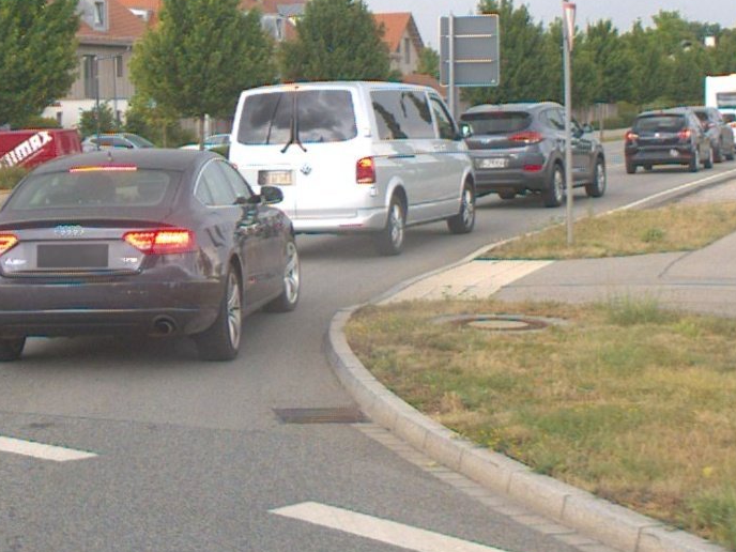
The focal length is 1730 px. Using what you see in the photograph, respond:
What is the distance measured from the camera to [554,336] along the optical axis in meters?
11.8

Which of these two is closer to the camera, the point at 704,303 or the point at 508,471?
the point at 508,471

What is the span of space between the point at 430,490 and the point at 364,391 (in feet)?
8.86

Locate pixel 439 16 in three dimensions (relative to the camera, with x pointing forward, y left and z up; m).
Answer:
(73.44, -3.02, 10.49)

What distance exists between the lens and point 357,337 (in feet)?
39.9

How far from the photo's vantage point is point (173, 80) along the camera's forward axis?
169 ft

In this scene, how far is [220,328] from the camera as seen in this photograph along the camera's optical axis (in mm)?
11429

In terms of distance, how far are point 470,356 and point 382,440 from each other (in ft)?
7.24

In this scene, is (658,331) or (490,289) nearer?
(658,331)

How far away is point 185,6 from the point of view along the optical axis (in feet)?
169

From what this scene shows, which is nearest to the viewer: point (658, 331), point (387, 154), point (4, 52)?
point (658, 331)

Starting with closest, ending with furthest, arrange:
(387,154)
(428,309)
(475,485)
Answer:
1. (475,485)
2. (428,309)
3. (387,154)

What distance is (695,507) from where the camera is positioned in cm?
694

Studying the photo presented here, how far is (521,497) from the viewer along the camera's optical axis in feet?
24.7

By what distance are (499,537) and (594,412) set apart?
208 centimetres

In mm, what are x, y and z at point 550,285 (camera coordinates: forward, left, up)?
(15684, -1604, -68)

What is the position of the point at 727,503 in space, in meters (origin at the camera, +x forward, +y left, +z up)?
(6.81, -1.35, -0.81)

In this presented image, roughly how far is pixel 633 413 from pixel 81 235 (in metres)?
3.89

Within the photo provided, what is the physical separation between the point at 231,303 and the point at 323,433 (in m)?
2.85

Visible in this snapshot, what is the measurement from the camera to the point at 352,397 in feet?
33.5

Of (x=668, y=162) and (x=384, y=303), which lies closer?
(x=384, y=303)

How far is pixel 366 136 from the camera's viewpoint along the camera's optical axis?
19315 millimetres

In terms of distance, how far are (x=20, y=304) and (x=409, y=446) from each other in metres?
3.30
